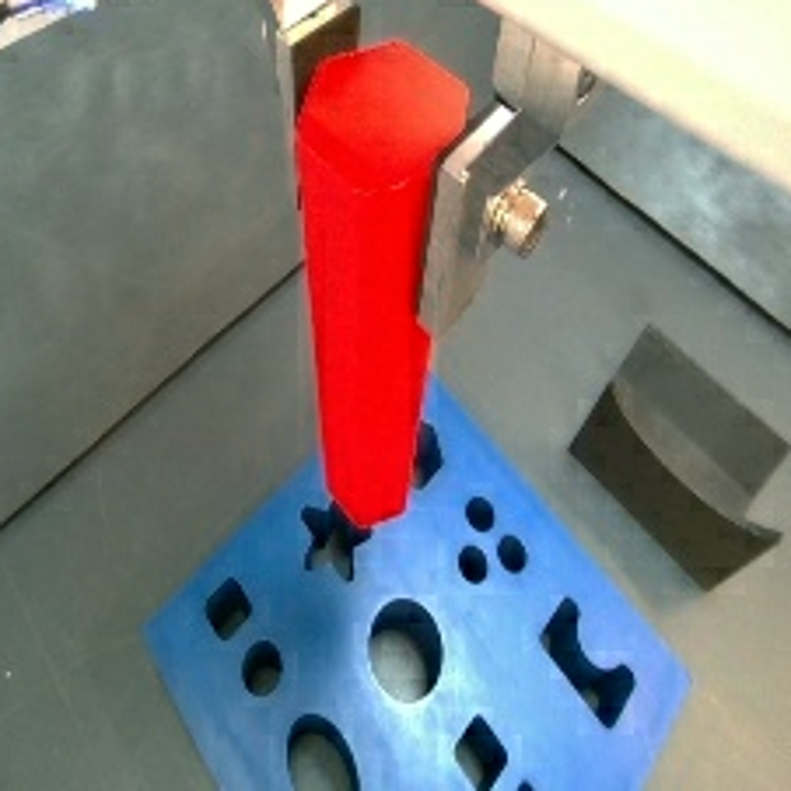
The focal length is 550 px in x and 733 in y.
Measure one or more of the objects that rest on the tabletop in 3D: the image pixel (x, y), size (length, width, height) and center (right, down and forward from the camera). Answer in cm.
1. dark gray curved block: [663, 435], [11.9, 11.0, 6.5], [21.8, 1.5, 43.7] cm

